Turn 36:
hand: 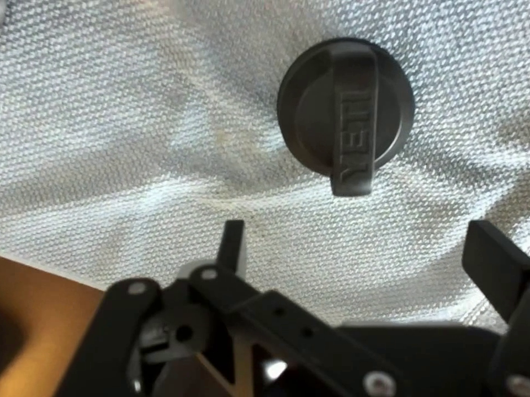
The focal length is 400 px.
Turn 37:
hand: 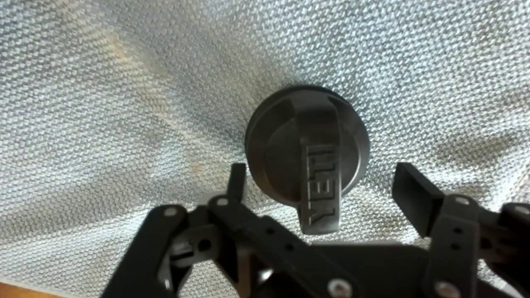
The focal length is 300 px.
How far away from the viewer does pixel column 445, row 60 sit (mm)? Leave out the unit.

210

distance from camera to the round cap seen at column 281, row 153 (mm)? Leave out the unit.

163

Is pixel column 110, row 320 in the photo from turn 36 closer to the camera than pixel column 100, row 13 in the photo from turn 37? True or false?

true

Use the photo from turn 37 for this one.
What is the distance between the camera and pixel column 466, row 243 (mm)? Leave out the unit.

87

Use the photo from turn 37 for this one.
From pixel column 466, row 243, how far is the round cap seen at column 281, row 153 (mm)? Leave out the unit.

94

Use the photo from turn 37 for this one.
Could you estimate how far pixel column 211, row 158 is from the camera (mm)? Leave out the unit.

232

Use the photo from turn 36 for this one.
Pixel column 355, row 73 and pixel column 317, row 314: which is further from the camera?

pixel column 317, row 314

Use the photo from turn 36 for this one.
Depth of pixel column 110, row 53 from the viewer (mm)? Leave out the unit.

264

